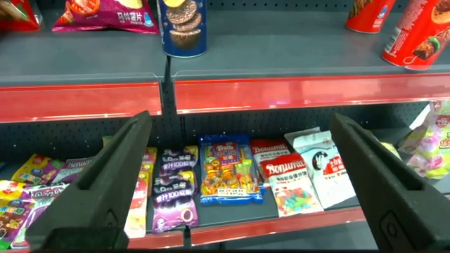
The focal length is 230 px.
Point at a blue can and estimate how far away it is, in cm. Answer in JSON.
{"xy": [184, 25], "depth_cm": 29.4}
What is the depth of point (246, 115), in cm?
72.2
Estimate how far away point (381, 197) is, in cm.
8.7
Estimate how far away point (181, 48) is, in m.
0.311
